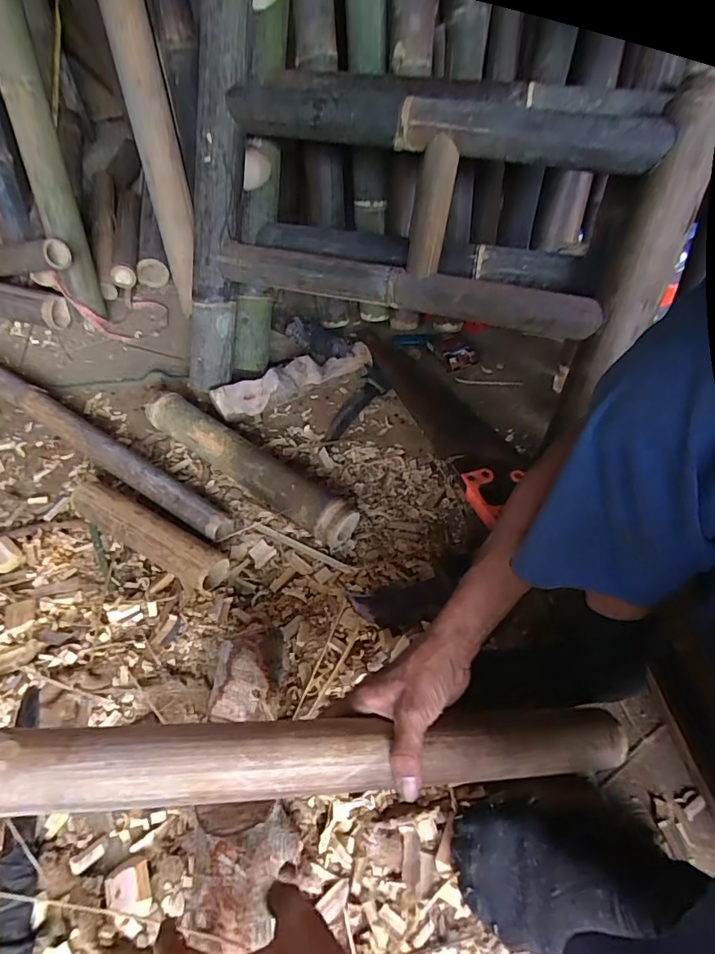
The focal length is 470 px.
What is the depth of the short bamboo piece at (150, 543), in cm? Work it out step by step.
Endpoints: (72, 490), (222, 582)
Actual size ≈ 25.2 cm
Size in pixels = √((222 - 72)² + (582 - 490)²) = 176 px
Distance from the camera = focal length · actual size / size in pixels = 470 · 25.2 / 176 = 67.3 cm
